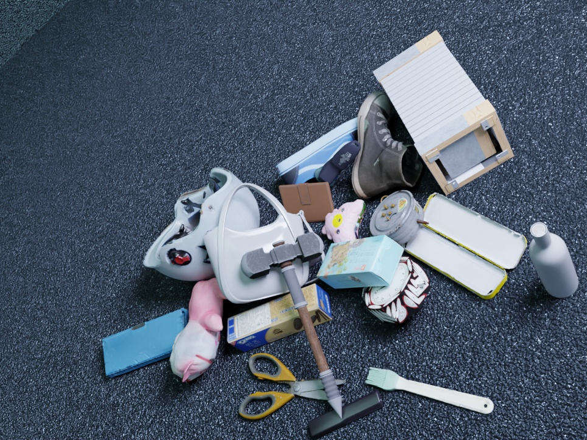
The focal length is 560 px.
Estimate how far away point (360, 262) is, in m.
0.986
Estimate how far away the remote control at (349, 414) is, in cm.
95.2
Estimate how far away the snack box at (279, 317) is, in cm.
108.0
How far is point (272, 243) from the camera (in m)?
1.031
